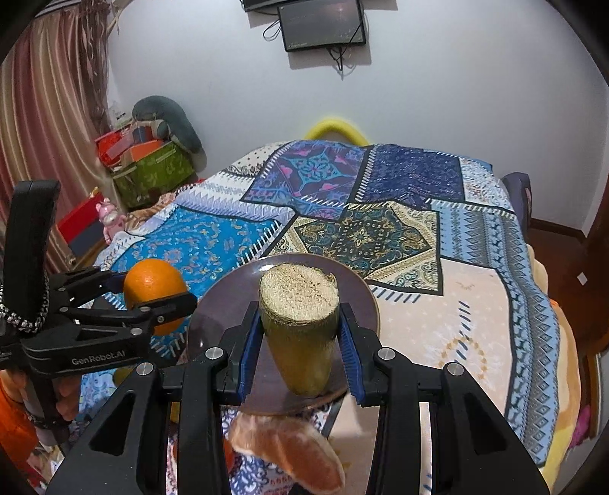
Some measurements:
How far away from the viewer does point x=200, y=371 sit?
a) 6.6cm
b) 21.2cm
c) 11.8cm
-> a) 6.6cm
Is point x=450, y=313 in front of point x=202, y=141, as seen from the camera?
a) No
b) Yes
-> b) Yes
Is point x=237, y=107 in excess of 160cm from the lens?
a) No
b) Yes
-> a) No
